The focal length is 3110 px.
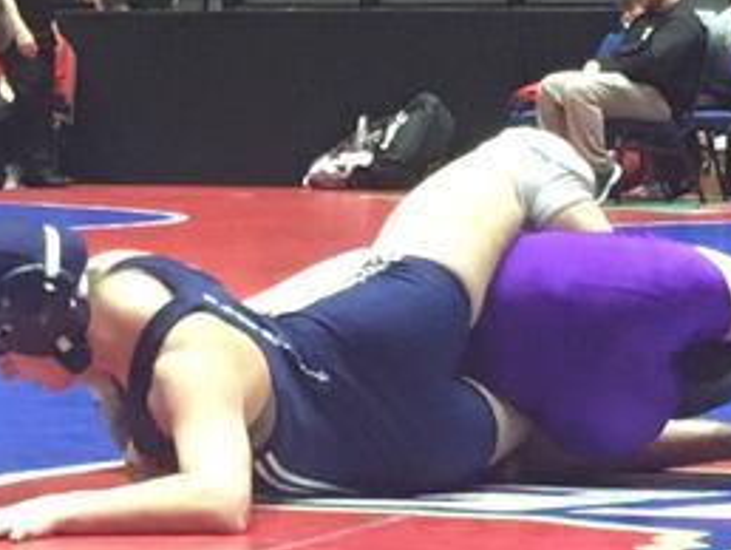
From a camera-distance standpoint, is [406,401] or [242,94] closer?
[406,401]

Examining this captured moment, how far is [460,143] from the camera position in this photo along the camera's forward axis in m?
16.7

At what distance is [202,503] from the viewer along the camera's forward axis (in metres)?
4.52

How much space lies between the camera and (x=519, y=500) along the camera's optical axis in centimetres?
508

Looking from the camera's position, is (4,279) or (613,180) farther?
(613,180)

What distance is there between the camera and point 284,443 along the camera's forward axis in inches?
193

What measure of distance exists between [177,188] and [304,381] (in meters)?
11.7

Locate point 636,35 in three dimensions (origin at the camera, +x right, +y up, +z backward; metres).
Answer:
(1.31, 1.16, -15.10)

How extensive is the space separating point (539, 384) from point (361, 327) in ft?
1.40

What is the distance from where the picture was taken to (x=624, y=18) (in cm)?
1577

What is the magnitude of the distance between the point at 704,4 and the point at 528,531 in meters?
13.0

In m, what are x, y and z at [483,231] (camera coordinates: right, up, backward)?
(0.19, 0.07, -5.09)

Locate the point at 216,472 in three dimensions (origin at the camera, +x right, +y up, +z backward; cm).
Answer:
(-22, -29, -455)

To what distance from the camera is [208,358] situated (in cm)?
459

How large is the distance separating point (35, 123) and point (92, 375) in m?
12.3

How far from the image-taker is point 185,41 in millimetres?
17125

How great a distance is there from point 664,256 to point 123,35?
40.4 ft

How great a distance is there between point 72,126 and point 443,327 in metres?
12.6

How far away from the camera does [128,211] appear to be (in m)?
13.9

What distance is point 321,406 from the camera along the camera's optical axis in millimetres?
4916

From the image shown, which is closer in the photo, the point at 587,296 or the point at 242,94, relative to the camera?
the point at 587,296
